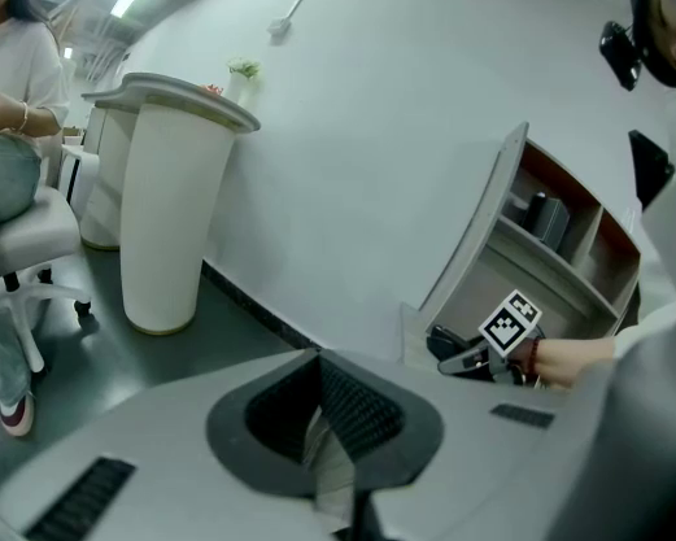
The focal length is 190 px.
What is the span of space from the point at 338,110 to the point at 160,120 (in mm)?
548

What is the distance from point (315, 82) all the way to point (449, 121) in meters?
0.503

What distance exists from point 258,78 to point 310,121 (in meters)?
0.400

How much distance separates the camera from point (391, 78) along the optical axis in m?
0.480

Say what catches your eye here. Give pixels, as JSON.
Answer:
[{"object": "white swivel chair", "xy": [31, 252]}]

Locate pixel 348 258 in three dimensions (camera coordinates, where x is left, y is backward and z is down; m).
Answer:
(-0.036, -0.667, -0.040)

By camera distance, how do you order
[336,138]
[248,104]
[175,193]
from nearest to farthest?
[175,193], [336,138], [248,104]

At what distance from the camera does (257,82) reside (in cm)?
60.3

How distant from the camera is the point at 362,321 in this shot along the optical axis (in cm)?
70.0

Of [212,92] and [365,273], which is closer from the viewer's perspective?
[212,92]

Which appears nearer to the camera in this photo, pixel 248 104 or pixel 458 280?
pixel 458 280

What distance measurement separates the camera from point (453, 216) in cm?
53.8

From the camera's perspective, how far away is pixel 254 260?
789mm

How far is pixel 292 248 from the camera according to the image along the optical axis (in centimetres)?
72.3

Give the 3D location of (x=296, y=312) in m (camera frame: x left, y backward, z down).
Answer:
(0.167, -0.779, 0.171)

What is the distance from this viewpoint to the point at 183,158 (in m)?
0.342

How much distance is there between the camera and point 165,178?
336 mm

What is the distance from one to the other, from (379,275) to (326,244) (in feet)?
0.693
